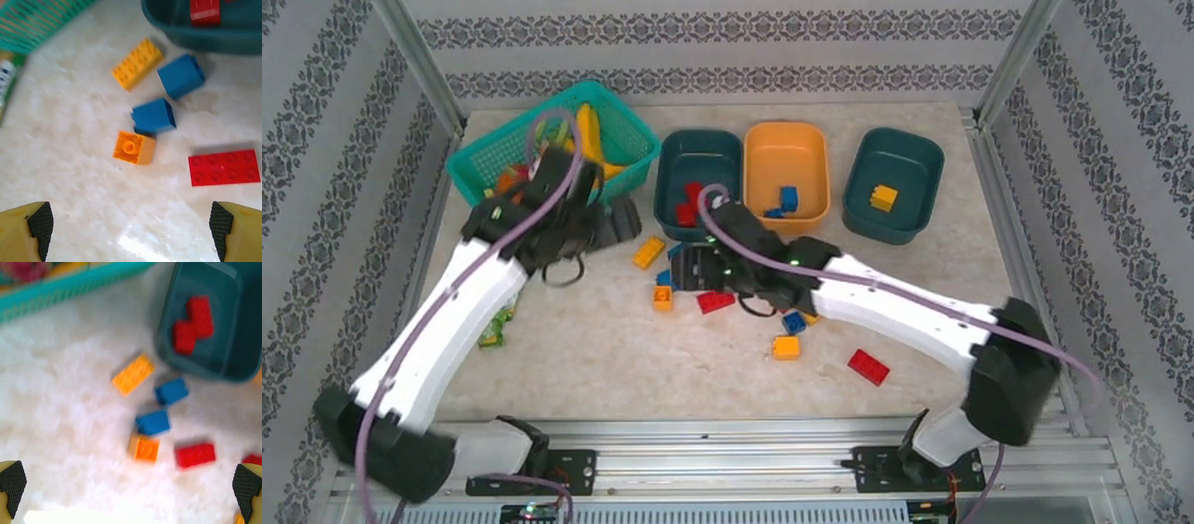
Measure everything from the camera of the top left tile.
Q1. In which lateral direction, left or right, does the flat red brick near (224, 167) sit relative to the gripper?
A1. Right

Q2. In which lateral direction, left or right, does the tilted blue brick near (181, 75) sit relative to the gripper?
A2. Right

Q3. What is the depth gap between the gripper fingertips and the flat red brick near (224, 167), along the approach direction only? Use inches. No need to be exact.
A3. 4 inches

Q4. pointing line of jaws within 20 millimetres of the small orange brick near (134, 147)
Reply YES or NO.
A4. NO

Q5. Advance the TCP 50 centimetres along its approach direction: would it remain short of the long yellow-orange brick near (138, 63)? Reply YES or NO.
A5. NO

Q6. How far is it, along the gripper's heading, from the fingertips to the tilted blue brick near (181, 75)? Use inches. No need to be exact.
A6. 7 inches

